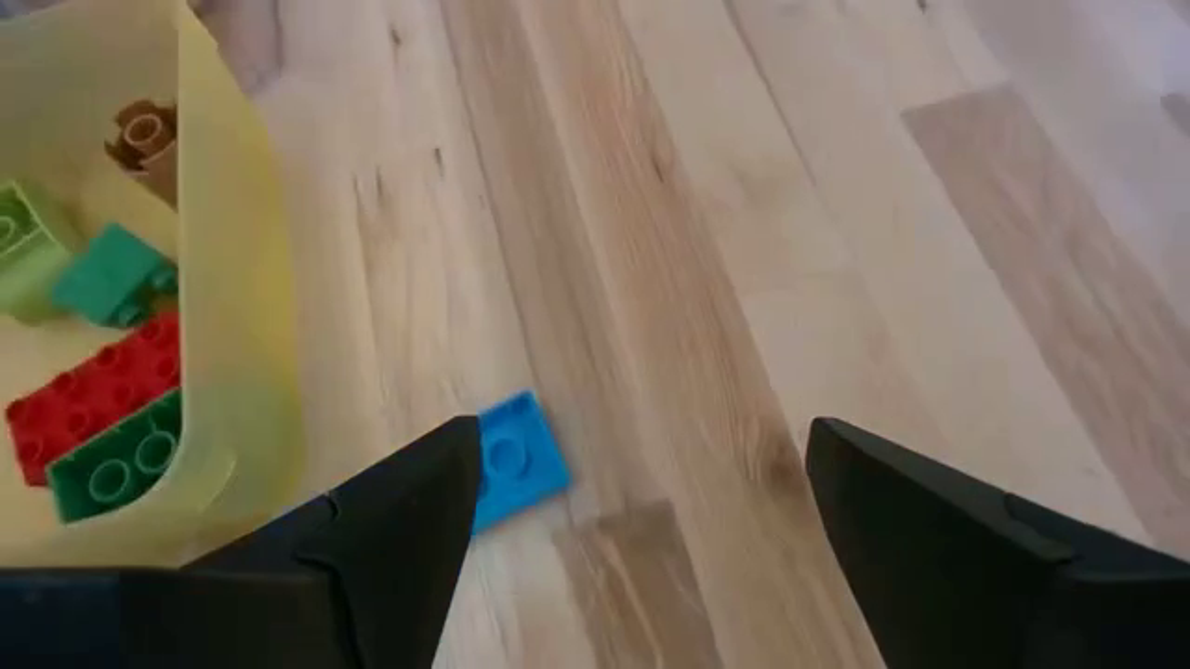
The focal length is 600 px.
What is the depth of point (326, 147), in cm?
25.9
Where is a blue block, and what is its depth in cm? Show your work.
Position in the image: (527, 474)
Opposite edges: (480, 418), (525, 508)
Span in the image = √((525 - 480)² + (508 - 418)²) = 101 px
Actual span ≈ 3.3 cm
Depth = focal length · actual span / span in the image = 600 · 3.3 / 101 = 19.6 cm
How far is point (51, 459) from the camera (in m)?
0.195
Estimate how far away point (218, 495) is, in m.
0.161
